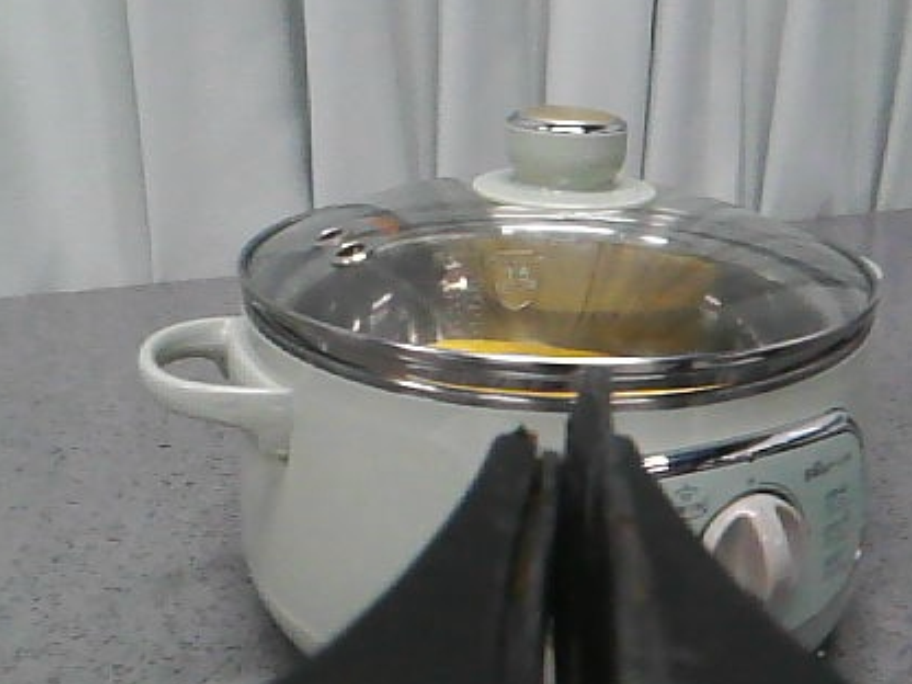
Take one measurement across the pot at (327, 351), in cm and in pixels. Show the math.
Actual size ≈ 23.3 cm
Edges: (146, 382), (860, 373)
Size in the image = √((860 - 146)² + (382 - 373)²) = 714 px
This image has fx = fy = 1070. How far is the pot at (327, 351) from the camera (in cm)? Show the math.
Distance = focal length × actual size / size in the image = 1070 × 23.3 / 714 = 34.9 cm
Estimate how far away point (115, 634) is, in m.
0.418
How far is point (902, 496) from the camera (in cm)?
54.2
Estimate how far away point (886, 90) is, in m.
1.027
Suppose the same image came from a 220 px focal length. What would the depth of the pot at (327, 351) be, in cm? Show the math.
Distance = focal length × actual size / size in the image = 220 × 23.3 / 714 = 7.2 cm
